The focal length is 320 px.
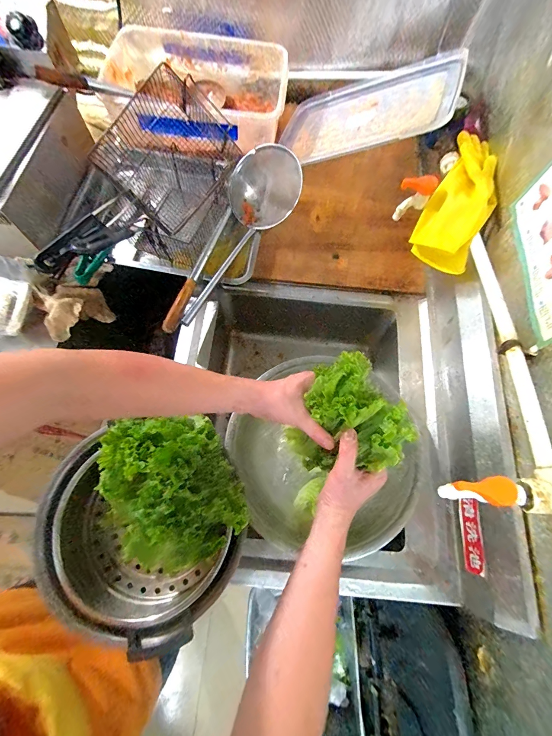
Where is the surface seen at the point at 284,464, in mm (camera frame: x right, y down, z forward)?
(16, 184, 616)

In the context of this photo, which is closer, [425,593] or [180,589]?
[180,589]

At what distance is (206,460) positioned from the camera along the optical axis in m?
0.463

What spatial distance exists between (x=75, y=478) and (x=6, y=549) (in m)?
0.897

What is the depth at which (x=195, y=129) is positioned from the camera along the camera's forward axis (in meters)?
0.705

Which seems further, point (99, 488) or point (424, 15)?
point (424, 15)

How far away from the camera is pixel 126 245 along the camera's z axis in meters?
0.686

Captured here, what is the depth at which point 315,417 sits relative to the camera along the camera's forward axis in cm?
41.9

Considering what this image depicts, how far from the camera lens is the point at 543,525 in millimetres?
449

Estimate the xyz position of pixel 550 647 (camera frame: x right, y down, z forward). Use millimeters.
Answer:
(356, 363, 418)

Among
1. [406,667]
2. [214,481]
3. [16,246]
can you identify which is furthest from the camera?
[406,667]

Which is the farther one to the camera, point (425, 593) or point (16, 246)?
point (16, 246)

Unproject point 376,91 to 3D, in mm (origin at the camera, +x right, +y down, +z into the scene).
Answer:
(233, -642, 749)

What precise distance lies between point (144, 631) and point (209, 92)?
1100 mm

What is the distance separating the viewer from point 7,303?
1.893 feet

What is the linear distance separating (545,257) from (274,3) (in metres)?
0.792

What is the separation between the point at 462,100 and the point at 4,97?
0.877m

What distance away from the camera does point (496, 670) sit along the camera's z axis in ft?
1.642

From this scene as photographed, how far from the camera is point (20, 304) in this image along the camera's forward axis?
598mm

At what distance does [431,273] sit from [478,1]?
1.747 ft

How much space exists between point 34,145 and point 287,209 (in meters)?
0.485

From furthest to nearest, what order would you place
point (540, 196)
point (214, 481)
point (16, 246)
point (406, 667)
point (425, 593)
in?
point (406, 667)
point (16, 246)
point (425, 593)
point (540, 196)
point (214, 481)

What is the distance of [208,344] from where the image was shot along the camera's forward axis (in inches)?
28.19
